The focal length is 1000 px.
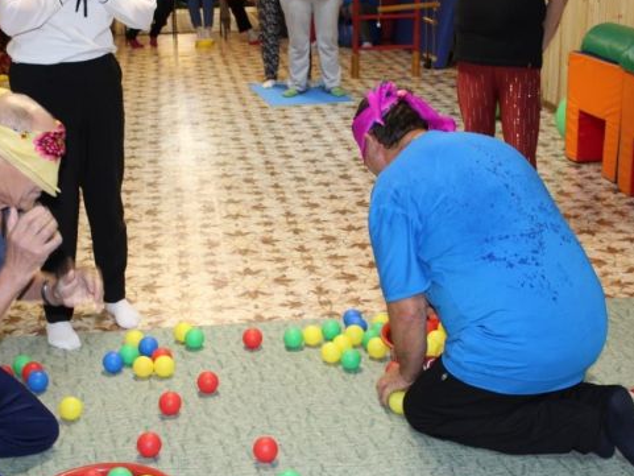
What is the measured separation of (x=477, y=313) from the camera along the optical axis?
8.96 feet

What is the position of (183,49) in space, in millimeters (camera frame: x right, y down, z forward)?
(-1539, -2179, 11484)

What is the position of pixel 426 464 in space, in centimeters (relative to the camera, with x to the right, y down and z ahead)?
(31, 65, 288)

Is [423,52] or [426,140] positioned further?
[423,52]

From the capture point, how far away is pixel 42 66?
342cm

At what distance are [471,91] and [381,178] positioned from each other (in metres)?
1.97

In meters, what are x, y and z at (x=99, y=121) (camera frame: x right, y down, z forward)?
(-0.78, -0.42, 3.55)

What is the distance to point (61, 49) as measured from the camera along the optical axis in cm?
343

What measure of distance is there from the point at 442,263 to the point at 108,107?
4.83 feet

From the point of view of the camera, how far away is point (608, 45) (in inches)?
226

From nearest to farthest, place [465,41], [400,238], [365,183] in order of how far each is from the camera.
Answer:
[400,238] < [465,41] < [365,183]

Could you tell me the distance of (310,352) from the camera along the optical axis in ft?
11.9

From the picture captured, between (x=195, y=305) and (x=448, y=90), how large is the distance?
494cm

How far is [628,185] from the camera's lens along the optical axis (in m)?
5.46

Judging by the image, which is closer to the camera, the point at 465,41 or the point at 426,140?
the point at 426,140

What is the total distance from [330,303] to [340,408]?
908mm

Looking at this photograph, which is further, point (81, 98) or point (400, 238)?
point (81, 98)

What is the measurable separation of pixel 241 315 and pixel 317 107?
419 cm

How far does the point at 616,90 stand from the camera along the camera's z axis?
5.59 m

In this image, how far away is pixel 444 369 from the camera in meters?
2.89

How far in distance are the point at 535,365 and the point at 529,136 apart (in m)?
1.93

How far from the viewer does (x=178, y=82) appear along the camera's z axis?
9.35 m

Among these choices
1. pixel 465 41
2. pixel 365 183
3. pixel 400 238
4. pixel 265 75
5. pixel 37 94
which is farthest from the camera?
pixel 265 75
